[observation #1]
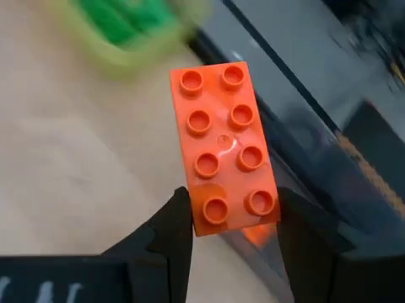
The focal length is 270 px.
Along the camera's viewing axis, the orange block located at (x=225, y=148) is 9.6 cm out.
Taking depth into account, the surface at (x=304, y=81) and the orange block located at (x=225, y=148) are 170.5 cm apart.
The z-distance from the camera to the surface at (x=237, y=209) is 9.2 cm.
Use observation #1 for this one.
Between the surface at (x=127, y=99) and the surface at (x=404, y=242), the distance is 32.9 cm.
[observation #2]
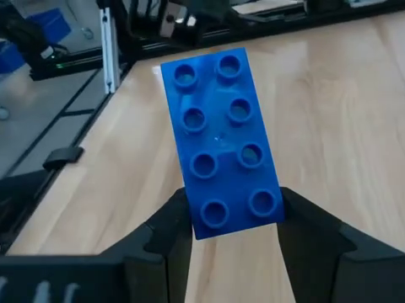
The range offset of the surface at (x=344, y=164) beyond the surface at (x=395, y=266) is 20.4 cm.
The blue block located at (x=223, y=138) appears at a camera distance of 9.7 cm.
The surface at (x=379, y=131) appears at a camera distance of 26.0 cm.
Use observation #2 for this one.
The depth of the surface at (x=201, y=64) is 10.2 cm.
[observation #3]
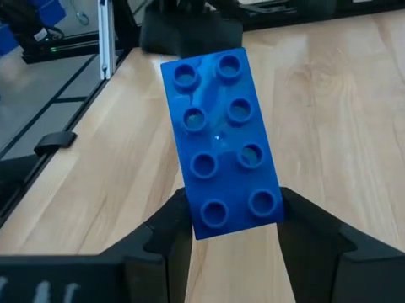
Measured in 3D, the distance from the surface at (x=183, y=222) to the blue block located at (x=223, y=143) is 3.2 cm.
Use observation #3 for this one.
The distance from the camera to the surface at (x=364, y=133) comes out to 25.6 cm.
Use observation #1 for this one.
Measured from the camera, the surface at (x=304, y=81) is 163.5 cm away.
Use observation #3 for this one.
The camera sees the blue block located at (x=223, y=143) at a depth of 9.6 cm.
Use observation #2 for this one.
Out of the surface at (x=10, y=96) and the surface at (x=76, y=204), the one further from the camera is the surface at (x=10, y=96).
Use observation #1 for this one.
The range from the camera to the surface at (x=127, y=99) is 29.1 cm.
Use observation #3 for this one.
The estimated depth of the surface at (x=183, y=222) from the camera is 7.8 cm.
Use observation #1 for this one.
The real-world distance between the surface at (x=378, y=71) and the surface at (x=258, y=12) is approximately 102.5 cm.
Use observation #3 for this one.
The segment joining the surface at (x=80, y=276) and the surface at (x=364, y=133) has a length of 28.0 cm.
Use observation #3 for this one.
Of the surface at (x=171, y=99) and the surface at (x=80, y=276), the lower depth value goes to the surface at (x=80, y=276).
